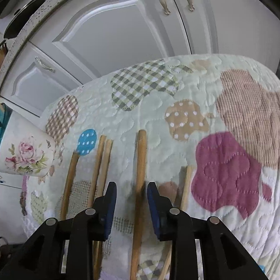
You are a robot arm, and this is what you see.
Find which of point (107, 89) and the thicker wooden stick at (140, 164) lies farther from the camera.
point (107, 89)
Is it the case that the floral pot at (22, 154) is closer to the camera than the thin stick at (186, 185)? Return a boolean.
False
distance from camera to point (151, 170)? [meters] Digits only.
0.130
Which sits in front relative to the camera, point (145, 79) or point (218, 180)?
point (218, 180)
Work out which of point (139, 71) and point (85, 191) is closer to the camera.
point (85, 191)
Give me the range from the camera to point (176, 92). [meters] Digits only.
0.152
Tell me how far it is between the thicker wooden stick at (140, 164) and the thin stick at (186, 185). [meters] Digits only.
0.051
